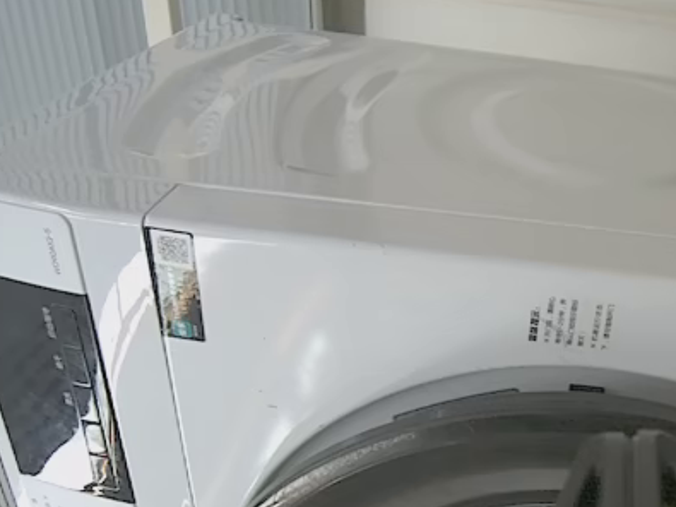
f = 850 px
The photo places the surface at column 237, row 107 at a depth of 71.1 cm.
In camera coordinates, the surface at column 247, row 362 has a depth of 53.8 cm.
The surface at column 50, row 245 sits 53.8 cm from the camera.
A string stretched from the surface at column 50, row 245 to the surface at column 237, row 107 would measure 22.0 cm.
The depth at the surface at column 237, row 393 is 55.1 cm.
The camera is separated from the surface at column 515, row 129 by 67.9 cm.
